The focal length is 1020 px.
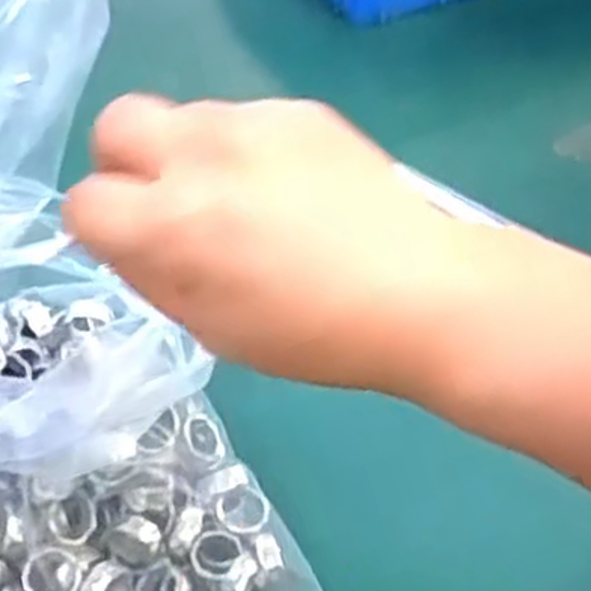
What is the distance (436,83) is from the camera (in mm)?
609

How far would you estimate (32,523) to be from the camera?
360 mm

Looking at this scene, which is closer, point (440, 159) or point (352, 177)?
point (352, 177)

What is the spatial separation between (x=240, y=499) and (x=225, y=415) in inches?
1.52

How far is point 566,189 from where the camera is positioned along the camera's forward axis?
0.561 m

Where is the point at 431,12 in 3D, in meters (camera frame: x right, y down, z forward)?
(0.087, -0.180, 0.647)

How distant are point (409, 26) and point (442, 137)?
101 millimetres

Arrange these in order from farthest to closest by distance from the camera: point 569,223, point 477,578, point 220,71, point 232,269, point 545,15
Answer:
point 545,15, point 220,71, point 569,223, point 477,578, point 232,269

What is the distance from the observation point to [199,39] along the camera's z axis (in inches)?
24.33

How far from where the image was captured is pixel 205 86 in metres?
0.593

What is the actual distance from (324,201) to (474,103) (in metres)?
0.366

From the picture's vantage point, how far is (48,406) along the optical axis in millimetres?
313

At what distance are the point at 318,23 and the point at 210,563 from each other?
0.373 metres

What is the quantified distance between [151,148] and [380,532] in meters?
0.197

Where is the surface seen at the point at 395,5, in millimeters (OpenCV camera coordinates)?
(62, -181, 632)

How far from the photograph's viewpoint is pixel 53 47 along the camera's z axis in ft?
1.299

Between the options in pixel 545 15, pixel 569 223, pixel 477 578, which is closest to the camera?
pixel 477 578

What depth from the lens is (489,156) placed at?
57.2 centimetres

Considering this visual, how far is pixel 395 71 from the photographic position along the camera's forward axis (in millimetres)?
611

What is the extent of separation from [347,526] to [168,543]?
73 mm

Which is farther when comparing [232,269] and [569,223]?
[569,223]

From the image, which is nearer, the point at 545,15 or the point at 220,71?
the point at 220,71

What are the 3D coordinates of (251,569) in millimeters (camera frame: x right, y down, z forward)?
(-16, 98, 370)
